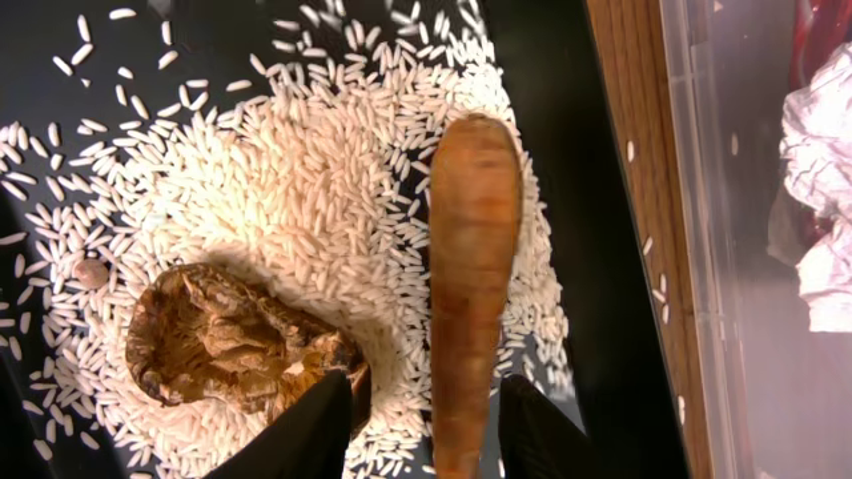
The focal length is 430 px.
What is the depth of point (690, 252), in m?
0.154
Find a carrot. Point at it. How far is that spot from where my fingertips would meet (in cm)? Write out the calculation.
Where the fingertips would meet: pixel (422, 393), depth ≈ 9.5 cm
Carrot: pixel (474, 213), depth ≈ 11.6 cm
Forward = object depth − fingertip depth = 11.6 − 9.5 = 2.1 cm
Right of the fingertips ≈ 1.4 cm
Down from the fingertips ≈ -4.1 cm
Distance = √(forward² + right² + down²) = √(2.1² + 1.4² + (-4.1)²) = 4.8 cm
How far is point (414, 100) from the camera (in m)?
0.132
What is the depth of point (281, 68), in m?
0.127
